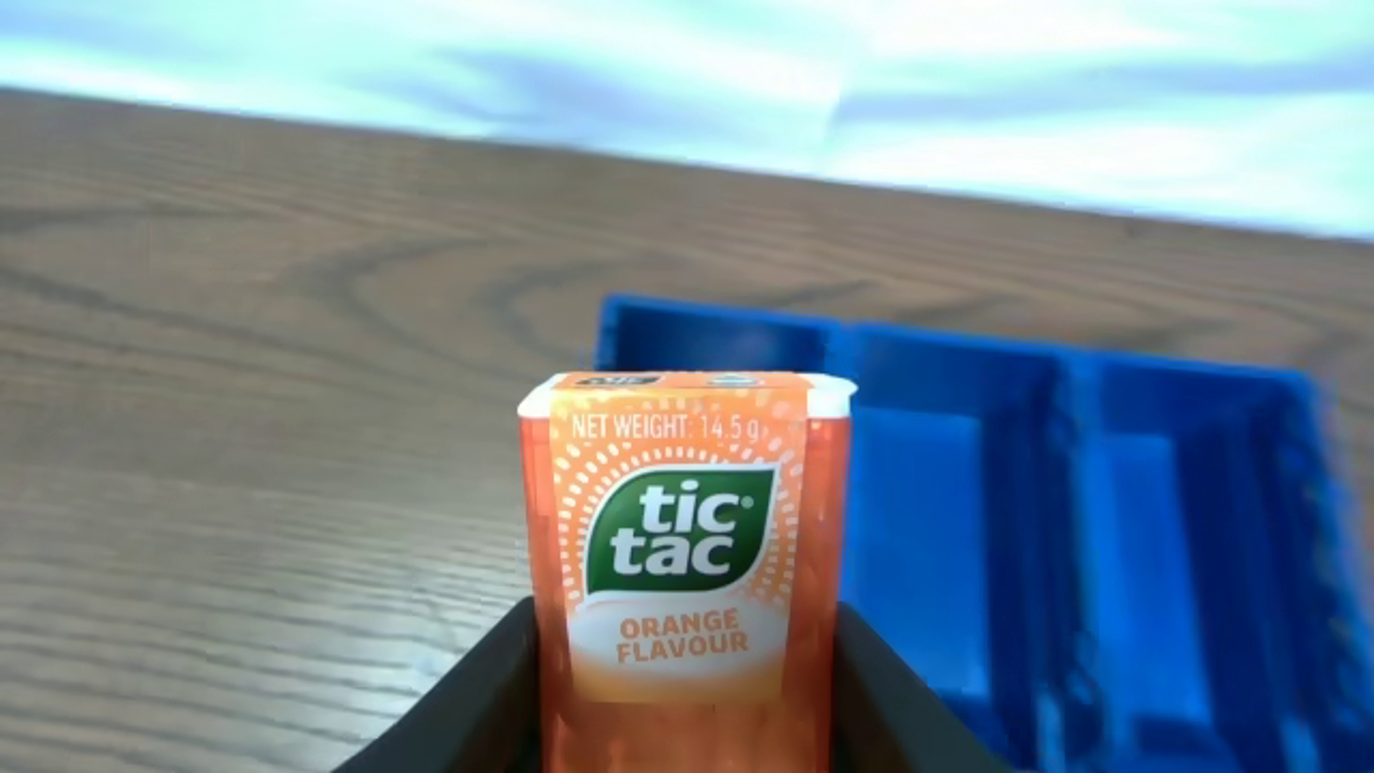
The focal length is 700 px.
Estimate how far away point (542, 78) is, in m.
0.350
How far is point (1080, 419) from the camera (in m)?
0.278
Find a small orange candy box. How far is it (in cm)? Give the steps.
Pixel: (683, 462)
Endpoints: (533, 572), (838, 572)
Span in the image = 838 − 533 = 305 px
True span ≈ 3.3 cm
Distance = focal length × true span / span in the image = 700 × 3.3 / 305 = 7.6 cm
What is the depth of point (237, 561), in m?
0.319
